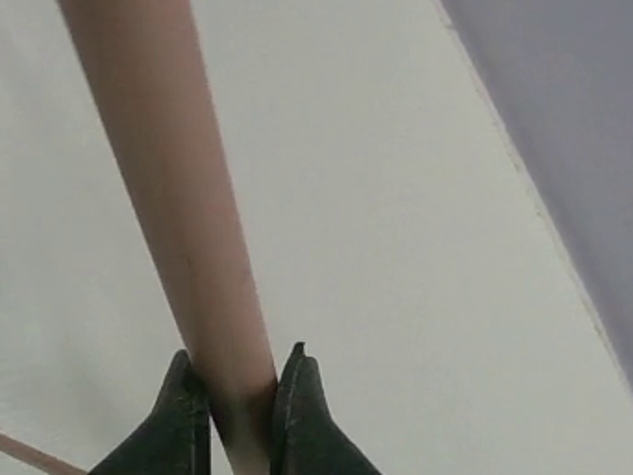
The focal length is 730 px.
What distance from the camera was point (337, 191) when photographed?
0.391 m

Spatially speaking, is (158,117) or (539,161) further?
(539,161)

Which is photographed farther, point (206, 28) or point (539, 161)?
point (539, 161)

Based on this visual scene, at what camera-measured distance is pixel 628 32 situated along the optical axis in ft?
1.321

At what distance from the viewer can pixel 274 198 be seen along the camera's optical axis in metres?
0.371

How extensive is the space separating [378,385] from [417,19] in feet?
0.842

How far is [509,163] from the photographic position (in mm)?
461

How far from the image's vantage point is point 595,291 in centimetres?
44.0

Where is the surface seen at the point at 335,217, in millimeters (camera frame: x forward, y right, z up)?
(382, 10, 10)

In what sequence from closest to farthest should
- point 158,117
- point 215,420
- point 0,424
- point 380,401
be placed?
point 158,117, point 215,420, point 0,424, point 380,401

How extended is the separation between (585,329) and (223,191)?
1.227 ft

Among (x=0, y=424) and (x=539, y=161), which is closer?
(x=0, y=424)

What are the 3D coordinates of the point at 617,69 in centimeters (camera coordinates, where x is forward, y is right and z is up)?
(41.1, 16.5, 9.2)

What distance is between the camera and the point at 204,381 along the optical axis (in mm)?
120

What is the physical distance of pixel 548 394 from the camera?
1.284 feet

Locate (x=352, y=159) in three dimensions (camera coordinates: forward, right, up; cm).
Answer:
(40.6, 1.9, 4.2)

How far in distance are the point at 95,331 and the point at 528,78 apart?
1.011ft

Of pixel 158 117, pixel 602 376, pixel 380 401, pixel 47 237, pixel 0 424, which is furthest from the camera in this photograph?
pixel 602 376

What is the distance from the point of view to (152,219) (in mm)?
96

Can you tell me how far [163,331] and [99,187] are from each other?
7.4 centimetres

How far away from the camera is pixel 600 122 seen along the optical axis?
424 mm

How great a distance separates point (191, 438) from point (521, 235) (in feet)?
1.203

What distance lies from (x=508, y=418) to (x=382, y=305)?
8.7cm
